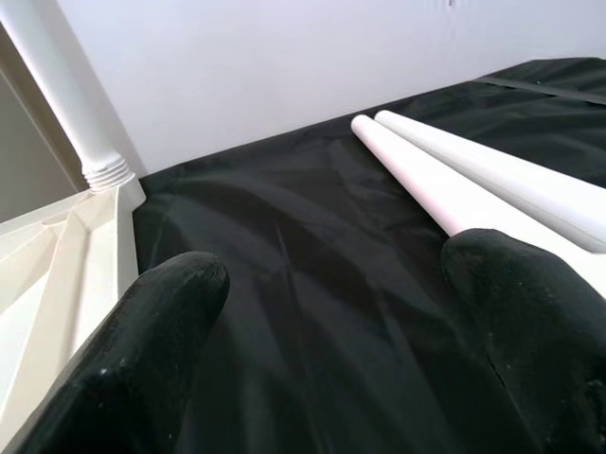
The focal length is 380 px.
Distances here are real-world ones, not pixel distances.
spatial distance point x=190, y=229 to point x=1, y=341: 18 centimeters.
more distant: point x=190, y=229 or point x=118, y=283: Point x=190, y=229.
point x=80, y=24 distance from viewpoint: 50 centimeters.
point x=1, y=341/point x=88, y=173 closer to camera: Point x=1, y=341.
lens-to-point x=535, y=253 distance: 8 centimeters.
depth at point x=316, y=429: 17 centimeters.
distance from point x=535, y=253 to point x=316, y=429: 13 centimeters.
